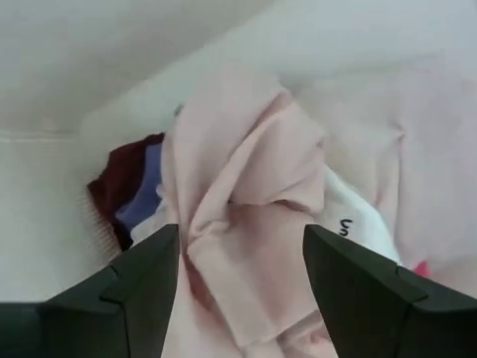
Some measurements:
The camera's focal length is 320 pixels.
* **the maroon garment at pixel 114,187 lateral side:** left
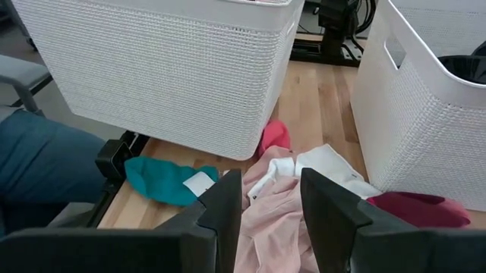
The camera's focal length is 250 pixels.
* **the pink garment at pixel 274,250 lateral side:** right
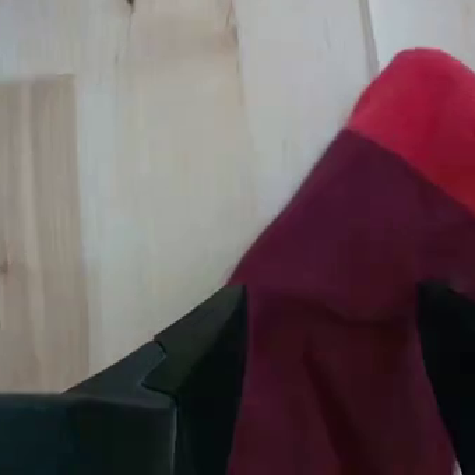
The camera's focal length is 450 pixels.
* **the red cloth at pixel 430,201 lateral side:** right
